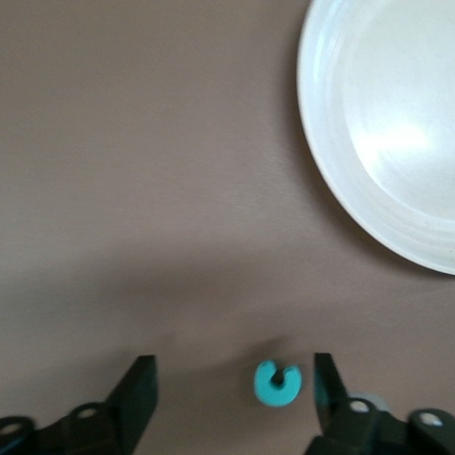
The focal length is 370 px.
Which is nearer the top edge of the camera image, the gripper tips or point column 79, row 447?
the gripper tips
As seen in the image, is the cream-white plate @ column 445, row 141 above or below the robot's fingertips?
above
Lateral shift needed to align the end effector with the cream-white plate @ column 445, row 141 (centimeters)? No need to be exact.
right: 12 cm
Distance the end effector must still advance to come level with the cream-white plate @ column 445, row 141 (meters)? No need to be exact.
0.06 m
